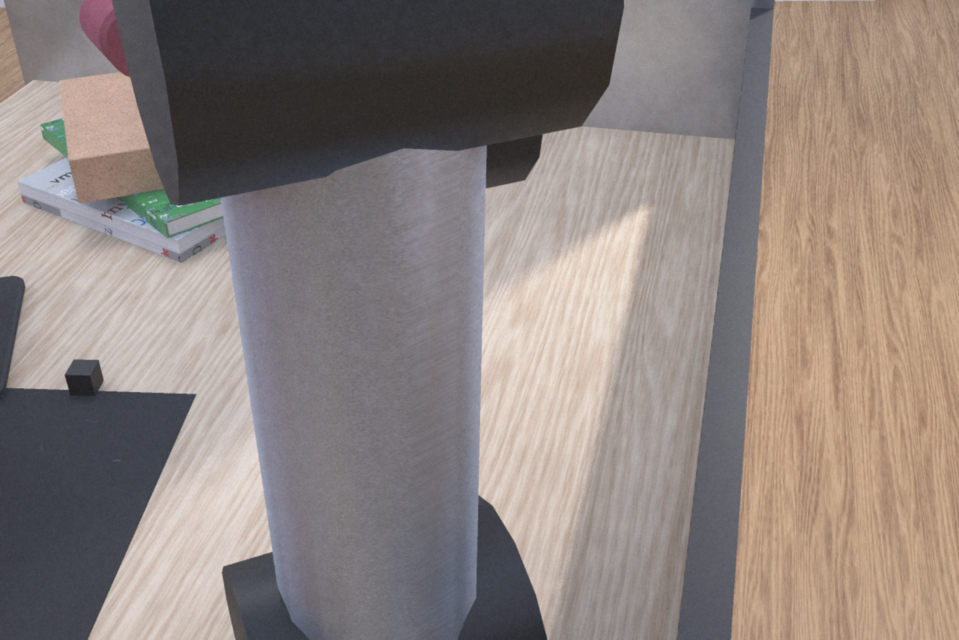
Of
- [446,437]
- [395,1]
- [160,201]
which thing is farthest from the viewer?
[160,201]

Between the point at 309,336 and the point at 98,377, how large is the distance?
1.666 feet

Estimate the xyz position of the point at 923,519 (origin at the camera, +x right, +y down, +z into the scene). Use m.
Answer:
(0.673, 0.303, 1.737)

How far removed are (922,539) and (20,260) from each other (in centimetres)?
134.0

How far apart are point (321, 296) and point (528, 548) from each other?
0.376m

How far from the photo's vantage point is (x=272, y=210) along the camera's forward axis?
308 millimetres

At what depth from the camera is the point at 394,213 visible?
30.7 cm

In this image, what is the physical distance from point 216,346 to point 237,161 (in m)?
0.582

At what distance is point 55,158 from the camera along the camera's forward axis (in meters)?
1.095

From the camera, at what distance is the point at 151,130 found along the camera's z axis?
307 mm

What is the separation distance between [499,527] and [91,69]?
93.9cm

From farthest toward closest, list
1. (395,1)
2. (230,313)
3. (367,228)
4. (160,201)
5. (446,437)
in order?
(160,201) → (230,313) → (446,437) → (367,228) → (395,1)

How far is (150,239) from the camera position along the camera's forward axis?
0.940 metres

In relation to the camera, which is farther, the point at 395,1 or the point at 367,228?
the point at 367,228

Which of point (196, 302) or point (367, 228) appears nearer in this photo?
point (367, 228)

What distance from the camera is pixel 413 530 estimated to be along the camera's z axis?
387 mm

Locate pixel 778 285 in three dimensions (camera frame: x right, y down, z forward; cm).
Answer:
(59.6, -6.8, 228.2)

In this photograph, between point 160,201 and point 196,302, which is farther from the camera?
point 160,201

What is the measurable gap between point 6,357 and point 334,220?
23.29 inches

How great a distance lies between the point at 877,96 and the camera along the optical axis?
303.9 centimetres

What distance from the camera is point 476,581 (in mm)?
446

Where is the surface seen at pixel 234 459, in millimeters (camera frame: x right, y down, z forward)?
(-157, 89, 732)

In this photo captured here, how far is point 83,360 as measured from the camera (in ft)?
2.599
